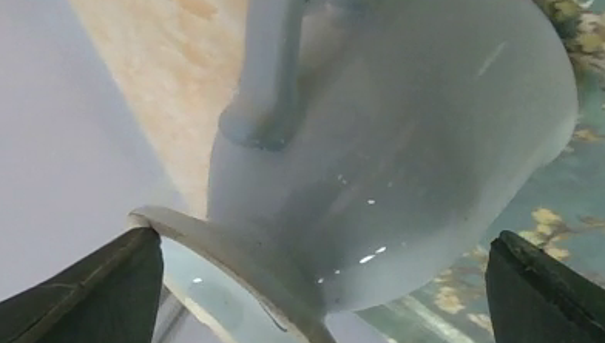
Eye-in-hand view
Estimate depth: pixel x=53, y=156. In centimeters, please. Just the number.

38.4

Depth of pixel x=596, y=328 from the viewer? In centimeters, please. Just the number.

9.0

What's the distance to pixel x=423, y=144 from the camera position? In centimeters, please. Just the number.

14.3

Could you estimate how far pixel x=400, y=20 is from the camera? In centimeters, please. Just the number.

15.1

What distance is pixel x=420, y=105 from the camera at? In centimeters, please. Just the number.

14.4

